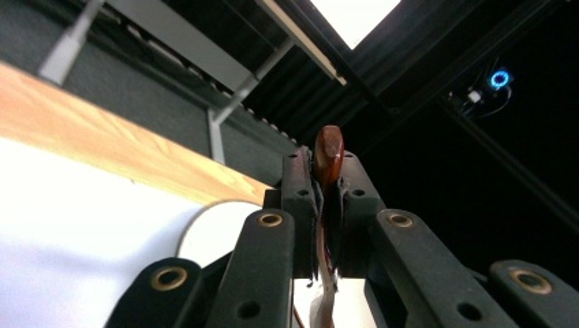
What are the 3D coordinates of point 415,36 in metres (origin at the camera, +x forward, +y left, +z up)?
(2.158, -0.925, 0.938)

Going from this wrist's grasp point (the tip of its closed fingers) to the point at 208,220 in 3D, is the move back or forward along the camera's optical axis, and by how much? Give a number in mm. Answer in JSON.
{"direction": "forward", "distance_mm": 100}

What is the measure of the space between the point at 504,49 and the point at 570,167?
19.33 inches

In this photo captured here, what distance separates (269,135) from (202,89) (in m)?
0.632

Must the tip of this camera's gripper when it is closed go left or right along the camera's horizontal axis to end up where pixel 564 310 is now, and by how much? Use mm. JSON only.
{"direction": "right", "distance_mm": 37}

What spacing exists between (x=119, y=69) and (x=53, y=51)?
0.315 metres

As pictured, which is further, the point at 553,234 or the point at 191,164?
the point at 553,234

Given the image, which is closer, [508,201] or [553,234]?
[553,234]

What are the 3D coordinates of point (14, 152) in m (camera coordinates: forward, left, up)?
(0.171, 0.160, 0.007)

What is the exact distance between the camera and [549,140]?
1008mm

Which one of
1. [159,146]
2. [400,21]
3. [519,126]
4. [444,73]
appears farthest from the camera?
[400,21]

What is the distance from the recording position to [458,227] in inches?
40.92

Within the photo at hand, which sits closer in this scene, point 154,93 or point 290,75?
point 154,93

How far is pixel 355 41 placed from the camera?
2.029 metres

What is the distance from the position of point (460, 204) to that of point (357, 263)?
115.8cm

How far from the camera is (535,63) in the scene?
1109 mm

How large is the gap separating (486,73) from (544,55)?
181 millimetres

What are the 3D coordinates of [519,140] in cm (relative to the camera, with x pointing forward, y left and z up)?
(106.6, -83.4, 8.8)

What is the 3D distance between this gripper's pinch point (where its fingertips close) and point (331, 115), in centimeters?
246.4

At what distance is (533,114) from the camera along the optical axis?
3.506 feet

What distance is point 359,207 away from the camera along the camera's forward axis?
0.079 meters

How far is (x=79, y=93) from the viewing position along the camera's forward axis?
115.7 cm

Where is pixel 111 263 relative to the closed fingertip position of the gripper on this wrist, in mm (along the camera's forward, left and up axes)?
(57, 113, -50)

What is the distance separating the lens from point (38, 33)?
122.3 centimetres

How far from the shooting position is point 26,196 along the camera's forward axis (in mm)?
160

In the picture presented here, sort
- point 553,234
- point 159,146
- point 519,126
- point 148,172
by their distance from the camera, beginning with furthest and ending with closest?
point 519,126
point 553,234
point 159,146
point 148,172

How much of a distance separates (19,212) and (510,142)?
133.1 cm
